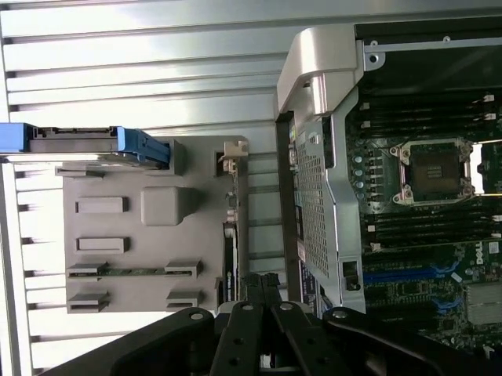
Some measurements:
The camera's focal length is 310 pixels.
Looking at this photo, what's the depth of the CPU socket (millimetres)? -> Approx. 353 millimeters.
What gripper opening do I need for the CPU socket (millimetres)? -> Approx. 82 millimeters.
